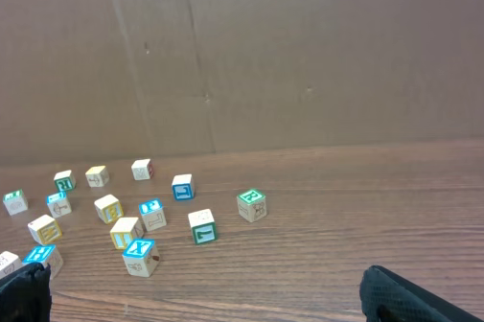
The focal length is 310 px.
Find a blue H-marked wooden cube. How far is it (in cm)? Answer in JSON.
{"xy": [182, 185], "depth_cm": 48.8}
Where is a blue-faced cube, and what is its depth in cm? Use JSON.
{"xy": [142, 257], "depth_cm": 34.6}
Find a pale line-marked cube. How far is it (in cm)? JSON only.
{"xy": [3, 264], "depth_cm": 37.4}
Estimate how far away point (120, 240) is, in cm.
40.5
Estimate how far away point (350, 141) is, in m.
0.586
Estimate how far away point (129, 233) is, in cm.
39.7
